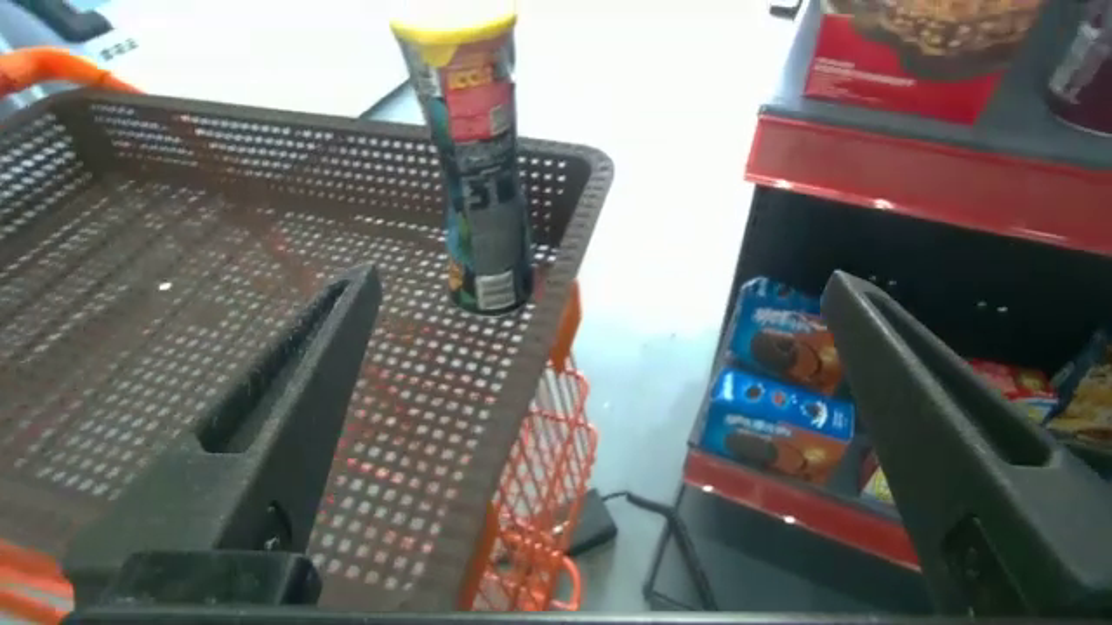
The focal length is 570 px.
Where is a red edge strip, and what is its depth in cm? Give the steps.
Pixel: (1036, 200)
Edges: (927, 219), (940, 145)
Span in the image = sqrt((940 - 927)^2 + (219 - 145)^2) = 75 px
Physical span: about 4.2 cm
Depth = focal length * physical span / span in the image = 570 * 4.2 / 75 = 31.9 cm
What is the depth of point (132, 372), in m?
0.398
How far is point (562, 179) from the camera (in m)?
0.439
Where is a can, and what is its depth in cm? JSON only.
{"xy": [457, 44], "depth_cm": 26.5}
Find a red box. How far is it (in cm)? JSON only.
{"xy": [913, 54], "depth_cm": 31.5}
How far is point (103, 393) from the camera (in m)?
0.388
